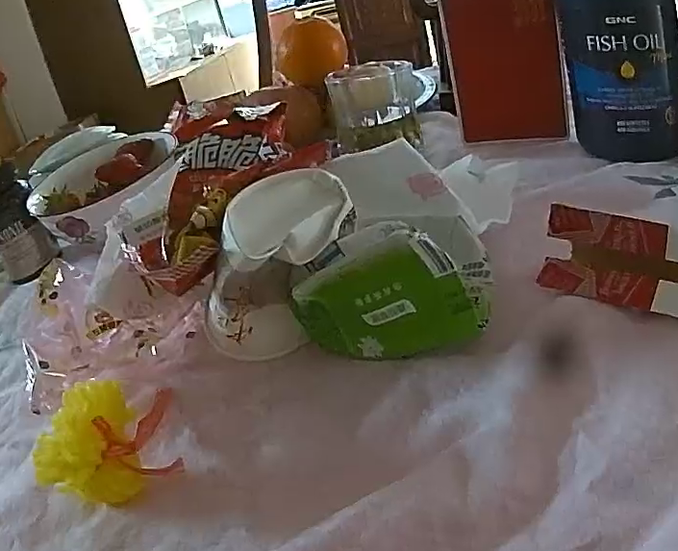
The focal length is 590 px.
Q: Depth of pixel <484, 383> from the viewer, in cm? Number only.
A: 24.1
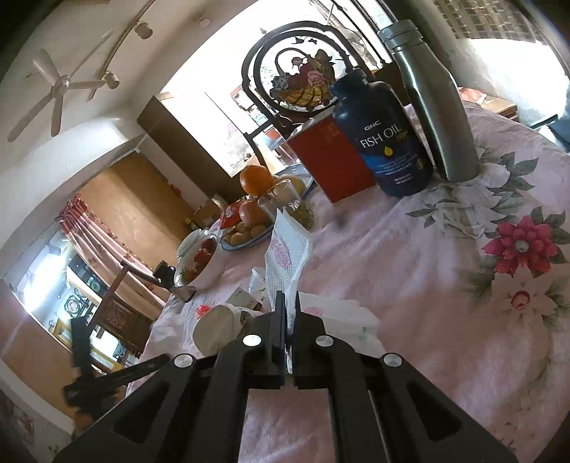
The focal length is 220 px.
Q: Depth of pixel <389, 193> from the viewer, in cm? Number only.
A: 28.4
